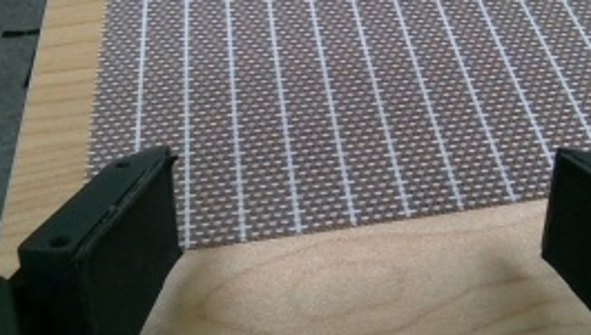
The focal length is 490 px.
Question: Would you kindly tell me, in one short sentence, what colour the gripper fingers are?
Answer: The gripper fingers are black.

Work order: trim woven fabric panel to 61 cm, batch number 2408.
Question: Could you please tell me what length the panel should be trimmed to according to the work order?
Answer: 61 cm

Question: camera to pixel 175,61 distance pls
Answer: 13.9 centimetres

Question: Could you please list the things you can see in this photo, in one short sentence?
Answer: I can see a striped woven mat, a light wooden surface and two dark gripper fingers.

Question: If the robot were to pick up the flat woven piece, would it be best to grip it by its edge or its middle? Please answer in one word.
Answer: Edge

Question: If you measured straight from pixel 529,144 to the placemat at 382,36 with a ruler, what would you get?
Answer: 5.1 centimetres

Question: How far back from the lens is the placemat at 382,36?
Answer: 13.9 centimetres

